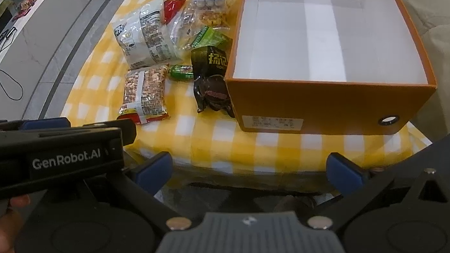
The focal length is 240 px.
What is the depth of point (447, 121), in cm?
36.1
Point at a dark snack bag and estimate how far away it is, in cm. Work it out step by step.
Location: (208, 59)
Opposite edges: (206, 46), (214, 110)
Size in the image = sqrt((214 - 206)^2 + (110 - 46)^2) = 64 px
Physical size ≈ 8.7 cm
Distance = focal length * physical size / size in the image = 240 * 8.7 / 64 = 32.6 cm
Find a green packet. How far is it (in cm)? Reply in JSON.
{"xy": [208, 36], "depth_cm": 36.9}
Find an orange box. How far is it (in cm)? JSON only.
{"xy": [327, 54], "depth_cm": 36.0}
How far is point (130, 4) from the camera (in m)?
0.505
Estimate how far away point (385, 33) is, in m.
0.311
